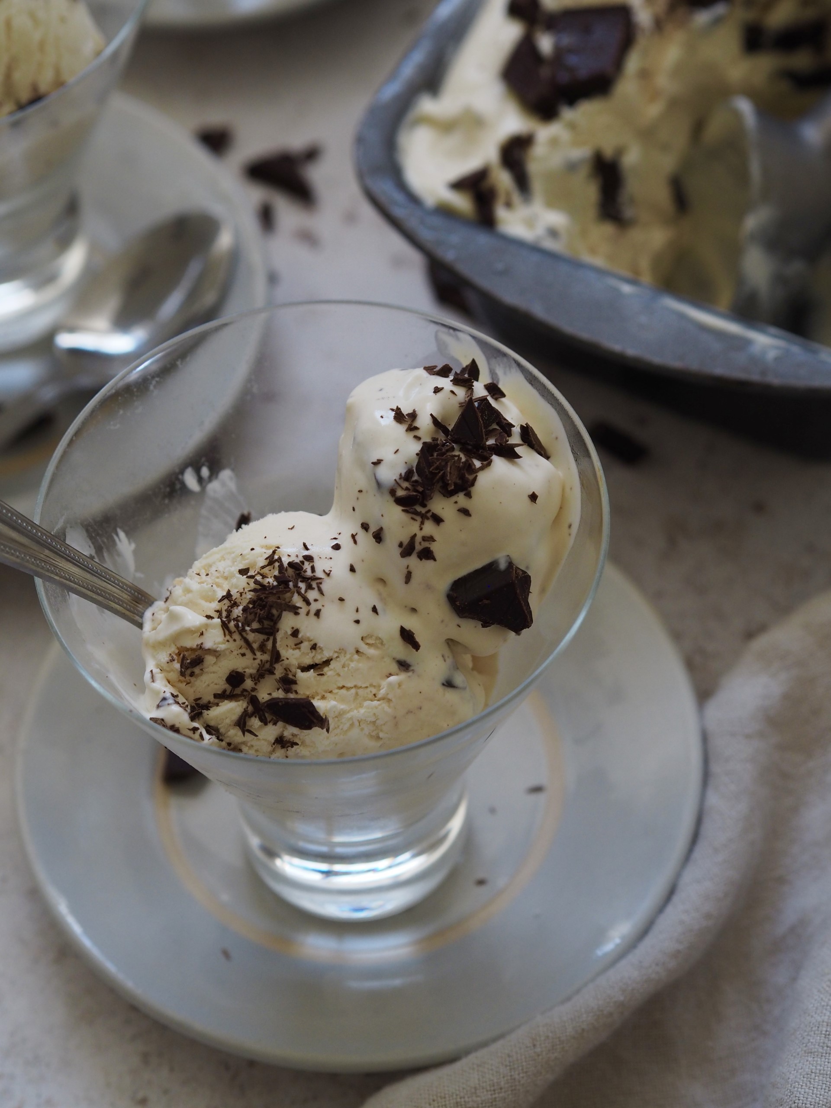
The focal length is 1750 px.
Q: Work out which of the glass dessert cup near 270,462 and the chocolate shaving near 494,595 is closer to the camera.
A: The chocolate shaving.
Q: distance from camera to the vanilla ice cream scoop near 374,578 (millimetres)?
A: 331 mm.
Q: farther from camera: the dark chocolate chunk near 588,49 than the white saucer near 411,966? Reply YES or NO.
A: YES.
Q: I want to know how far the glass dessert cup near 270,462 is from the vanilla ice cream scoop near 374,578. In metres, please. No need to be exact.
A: 0.05 m.
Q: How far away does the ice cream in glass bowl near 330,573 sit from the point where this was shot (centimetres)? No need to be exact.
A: 33 cm.
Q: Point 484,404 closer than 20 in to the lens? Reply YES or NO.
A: YES.
